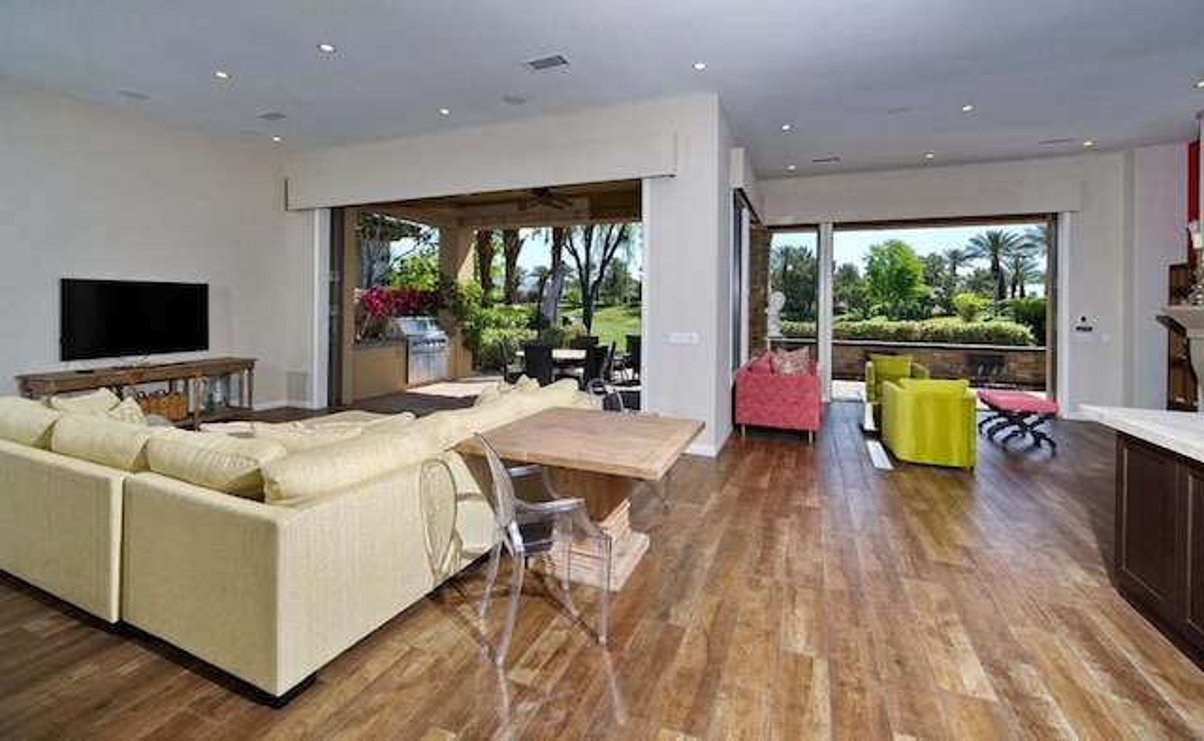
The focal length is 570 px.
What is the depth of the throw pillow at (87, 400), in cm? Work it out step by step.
Edges: (49, 408), (118, 397)
Actual size ≈ 38.2 cm
Size in pixels = √((118 - 49)² + (408 - 397)²) = 70 px
Distance = focal length · actual size / size in pixels = 570 · 38.2 / 70 = 311.1 cm
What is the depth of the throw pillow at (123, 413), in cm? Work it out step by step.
Edges: (105, 412), (147, 421)
Actual size ≈ 23.6 cm
Size in pixels = √((147 - 105)² + (421 - 412)²) = 43 px
Distance = focal length · actual size / size in pixels = 570 · 23.6 / 43 = 312.8 cm
